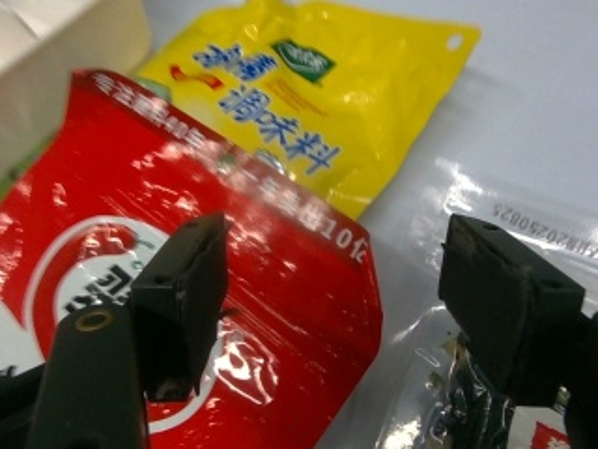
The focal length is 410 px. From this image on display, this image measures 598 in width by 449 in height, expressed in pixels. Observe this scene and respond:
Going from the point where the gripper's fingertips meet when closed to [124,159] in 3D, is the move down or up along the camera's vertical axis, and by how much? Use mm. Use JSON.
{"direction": "up", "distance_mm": 32}

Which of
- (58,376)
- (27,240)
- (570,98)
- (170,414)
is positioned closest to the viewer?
(58,376)

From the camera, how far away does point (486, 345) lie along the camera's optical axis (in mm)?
81

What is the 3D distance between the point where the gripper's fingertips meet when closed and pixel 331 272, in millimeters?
17

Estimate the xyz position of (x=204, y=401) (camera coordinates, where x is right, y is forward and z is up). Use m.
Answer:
(-0.030, 0.128, -0.056)

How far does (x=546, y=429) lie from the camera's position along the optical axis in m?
0.117

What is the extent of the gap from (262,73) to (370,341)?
0.438 ft

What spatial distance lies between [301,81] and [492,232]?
0.136 metres

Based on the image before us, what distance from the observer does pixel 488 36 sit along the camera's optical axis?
22.3cm

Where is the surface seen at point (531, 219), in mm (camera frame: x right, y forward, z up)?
(97, 170, 2)

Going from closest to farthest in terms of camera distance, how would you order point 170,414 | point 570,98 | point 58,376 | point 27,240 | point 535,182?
point 58,376 < point 170,414 < point 27,240 < point 535,182 < point 570,98

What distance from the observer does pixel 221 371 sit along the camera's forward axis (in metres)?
0.129

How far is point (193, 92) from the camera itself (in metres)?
0.188

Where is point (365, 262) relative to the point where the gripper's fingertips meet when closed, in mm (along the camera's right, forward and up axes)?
(13, 13, -5)

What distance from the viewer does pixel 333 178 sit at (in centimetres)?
16.7

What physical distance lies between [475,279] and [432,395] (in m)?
0.059

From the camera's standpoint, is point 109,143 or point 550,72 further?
point 550,72

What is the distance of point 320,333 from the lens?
0.412 feet

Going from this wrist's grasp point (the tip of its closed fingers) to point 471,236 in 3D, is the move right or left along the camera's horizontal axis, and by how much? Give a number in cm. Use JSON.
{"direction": "right", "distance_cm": 3.0}

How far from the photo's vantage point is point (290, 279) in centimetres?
13.1

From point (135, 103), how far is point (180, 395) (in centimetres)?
12.5

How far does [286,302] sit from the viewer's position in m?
0.130

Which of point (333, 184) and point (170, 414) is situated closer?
point (170, 414)

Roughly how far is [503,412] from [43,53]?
21.8 cm

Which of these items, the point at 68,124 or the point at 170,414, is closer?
the point at 170,414

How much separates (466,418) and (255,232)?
0.285 feet

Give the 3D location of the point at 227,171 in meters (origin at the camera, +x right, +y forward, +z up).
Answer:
(-0.026, 0.146, 0.019)
